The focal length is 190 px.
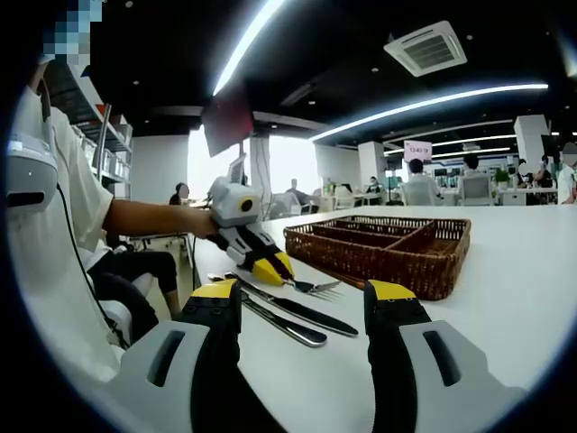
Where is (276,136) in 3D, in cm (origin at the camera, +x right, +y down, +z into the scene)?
(-61.6, -170.6, 495.1)

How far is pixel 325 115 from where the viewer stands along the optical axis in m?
4.237

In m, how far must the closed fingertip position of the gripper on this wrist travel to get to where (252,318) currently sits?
0.099

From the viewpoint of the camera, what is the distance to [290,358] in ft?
0.359

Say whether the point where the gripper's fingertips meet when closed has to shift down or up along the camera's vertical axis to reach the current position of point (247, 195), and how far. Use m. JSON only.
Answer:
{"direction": "up", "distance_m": 0.063}

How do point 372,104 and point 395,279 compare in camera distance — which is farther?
point 372,104

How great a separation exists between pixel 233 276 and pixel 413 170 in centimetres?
242.4

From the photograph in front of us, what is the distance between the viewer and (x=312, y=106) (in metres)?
3.801

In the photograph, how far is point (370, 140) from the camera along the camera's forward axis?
17.978ft

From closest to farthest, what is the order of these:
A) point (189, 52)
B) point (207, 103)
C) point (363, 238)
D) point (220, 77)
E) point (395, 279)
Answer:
point (395, 279) → point (363, 238) → point (207, 103) → point (189, 52) → point (220, 77)

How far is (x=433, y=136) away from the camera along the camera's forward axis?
406.2cm

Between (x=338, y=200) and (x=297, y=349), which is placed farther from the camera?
(x=338, y=200)

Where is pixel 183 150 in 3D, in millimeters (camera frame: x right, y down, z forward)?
(-2747, -1178, 3835)

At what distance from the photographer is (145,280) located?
64.4 cm

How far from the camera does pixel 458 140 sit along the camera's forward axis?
3638 mm

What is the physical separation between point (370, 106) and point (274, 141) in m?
2.601

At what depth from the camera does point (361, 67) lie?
2264 mm

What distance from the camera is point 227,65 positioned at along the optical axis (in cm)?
198.6

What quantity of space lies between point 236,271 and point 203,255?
0.440 ft

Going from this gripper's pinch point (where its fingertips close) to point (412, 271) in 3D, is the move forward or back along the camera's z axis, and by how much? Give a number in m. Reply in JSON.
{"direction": "forward", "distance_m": 0.048}

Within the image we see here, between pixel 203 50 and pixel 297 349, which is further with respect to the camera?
pixel 203 50

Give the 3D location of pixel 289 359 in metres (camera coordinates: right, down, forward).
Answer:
(-0.007, 0.123, 0.108)

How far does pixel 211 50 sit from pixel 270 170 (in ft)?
10.807

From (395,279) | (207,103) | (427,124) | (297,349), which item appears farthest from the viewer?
(427,124)

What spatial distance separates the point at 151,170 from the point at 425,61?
17.598 feet

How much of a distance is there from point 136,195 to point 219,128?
375.4 cm

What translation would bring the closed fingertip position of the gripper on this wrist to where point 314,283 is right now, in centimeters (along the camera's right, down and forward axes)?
(1.0, 6.2, 12.0)
